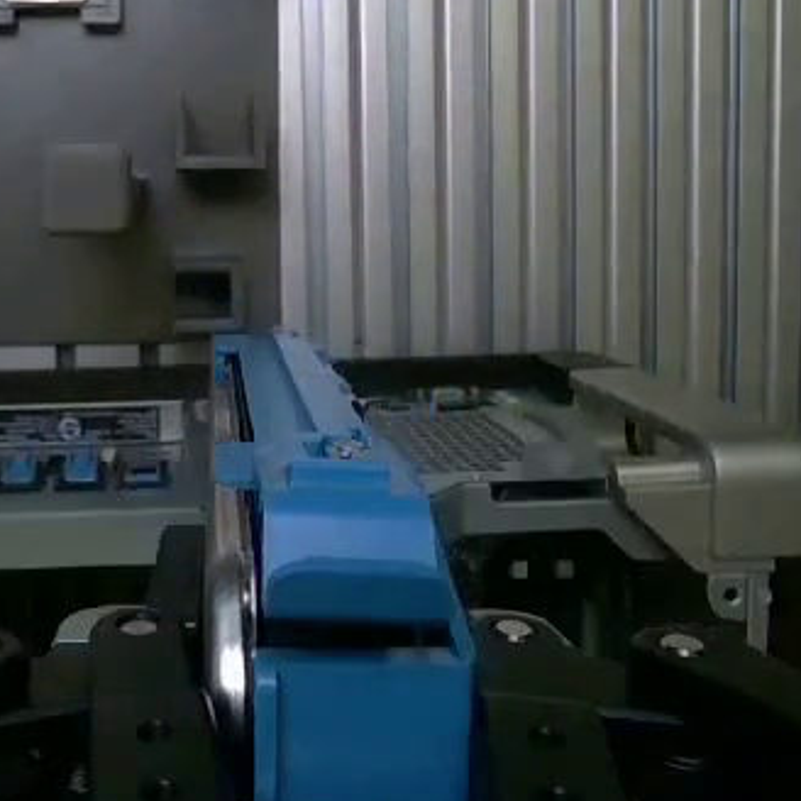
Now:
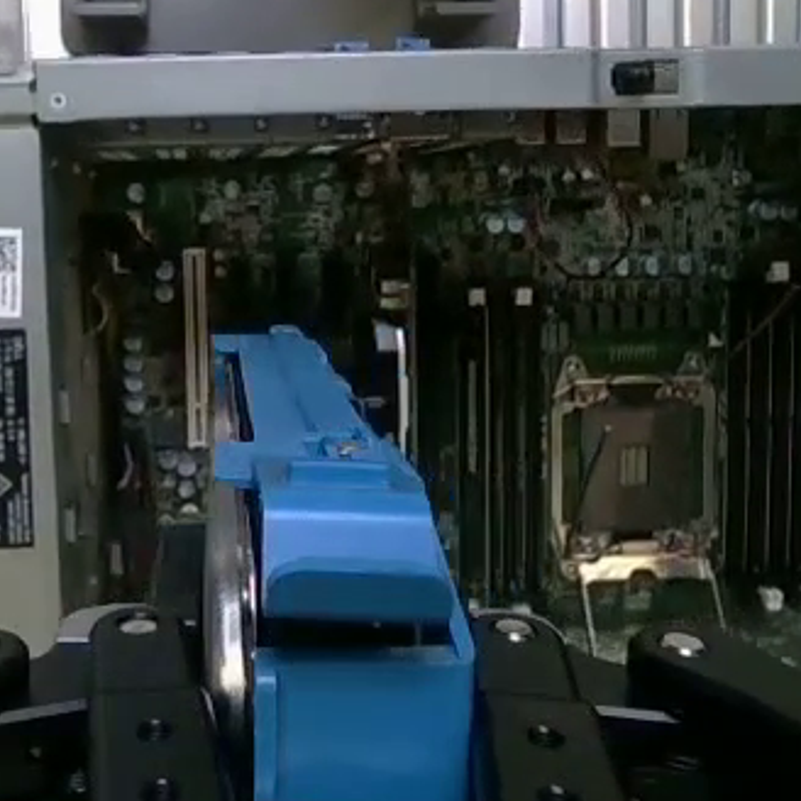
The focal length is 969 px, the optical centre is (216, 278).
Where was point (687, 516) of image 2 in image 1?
hidden
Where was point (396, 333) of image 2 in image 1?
hidden
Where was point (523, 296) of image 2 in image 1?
hidden
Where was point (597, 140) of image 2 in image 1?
hidden
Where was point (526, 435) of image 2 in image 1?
hidden
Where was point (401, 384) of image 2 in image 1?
hidden
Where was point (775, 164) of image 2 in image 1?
hidden
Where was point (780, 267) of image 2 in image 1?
[518, 573]
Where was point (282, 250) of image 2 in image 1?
hidden
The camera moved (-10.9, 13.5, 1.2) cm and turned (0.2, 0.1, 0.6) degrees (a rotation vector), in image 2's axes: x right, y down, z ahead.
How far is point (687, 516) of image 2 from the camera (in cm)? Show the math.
Match in image 1: hidden, so can't triangulate
Depth ≈ 43.5 cm
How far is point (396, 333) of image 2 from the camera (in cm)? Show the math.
Match in image 1: hidden, so can't triangulate
Depth ≈ 35.9 cm
